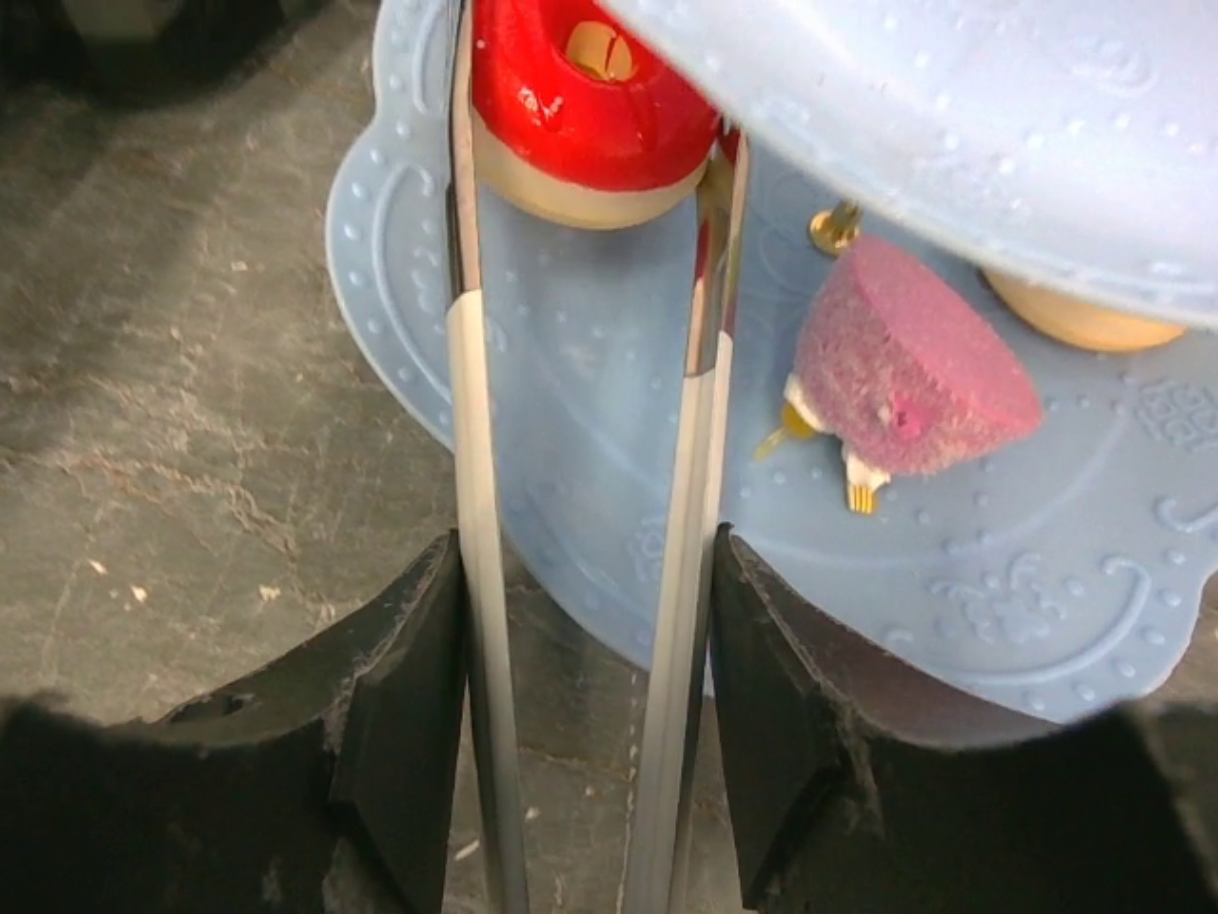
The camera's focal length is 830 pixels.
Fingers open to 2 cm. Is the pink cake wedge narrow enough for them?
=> No.
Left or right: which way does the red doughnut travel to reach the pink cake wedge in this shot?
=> Right.
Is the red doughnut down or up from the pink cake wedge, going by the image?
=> Up.
